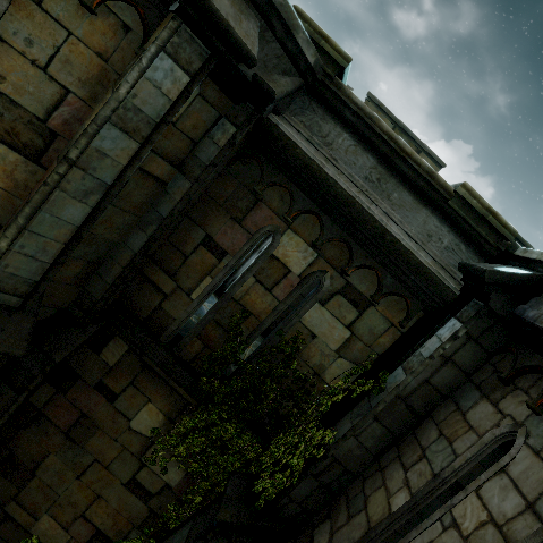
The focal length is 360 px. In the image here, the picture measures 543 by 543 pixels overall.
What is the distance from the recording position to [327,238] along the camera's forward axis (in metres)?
5.07

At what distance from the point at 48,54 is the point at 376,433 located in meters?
5.42

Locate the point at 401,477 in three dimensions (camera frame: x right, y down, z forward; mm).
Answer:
(1434, 2254, 3969)

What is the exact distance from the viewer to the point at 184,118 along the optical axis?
437 cm

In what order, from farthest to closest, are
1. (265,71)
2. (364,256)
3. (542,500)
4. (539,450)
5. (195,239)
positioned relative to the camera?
(195,239) > (364,256) > (265,71) > (539,450) > (542,500)

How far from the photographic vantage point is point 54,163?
3.93 meters

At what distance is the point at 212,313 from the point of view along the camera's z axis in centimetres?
552

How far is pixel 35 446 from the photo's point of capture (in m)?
6.00

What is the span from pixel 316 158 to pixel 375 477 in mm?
4001

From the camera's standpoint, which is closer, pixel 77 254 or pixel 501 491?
pixel 501 491

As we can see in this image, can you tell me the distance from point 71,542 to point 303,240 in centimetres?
622

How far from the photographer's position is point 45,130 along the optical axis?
3.86m

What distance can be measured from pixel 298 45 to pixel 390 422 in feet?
15.0

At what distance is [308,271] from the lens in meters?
5.27

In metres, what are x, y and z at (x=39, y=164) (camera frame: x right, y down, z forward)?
(-2.53, -1.17, 4.01)

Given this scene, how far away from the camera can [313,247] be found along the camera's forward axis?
521 centimetres

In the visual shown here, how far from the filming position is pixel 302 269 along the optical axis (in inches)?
208

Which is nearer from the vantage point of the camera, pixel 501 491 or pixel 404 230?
pixel 501 491

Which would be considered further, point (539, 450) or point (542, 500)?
point (539, 450)

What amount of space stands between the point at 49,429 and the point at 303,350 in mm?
4276

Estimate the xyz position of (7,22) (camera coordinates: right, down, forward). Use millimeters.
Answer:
(-2385, -2262, 3317)

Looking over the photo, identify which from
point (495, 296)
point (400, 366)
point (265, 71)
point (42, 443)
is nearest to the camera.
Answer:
point (495, 296)

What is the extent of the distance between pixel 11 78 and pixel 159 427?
4.96 metres
